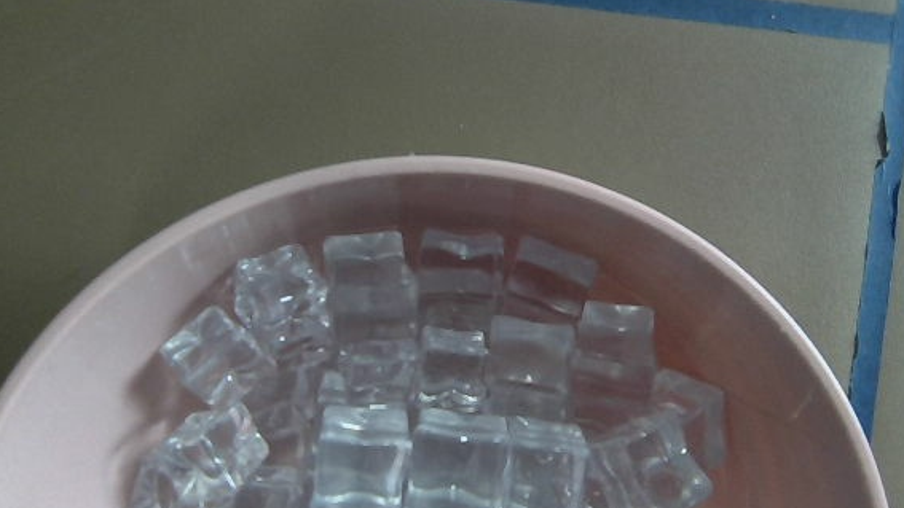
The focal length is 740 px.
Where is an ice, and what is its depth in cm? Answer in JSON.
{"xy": [219, 362], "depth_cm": 19.2}
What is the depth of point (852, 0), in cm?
25.2
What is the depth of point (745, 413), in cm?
19.9
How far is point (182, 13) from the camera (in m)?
0.24
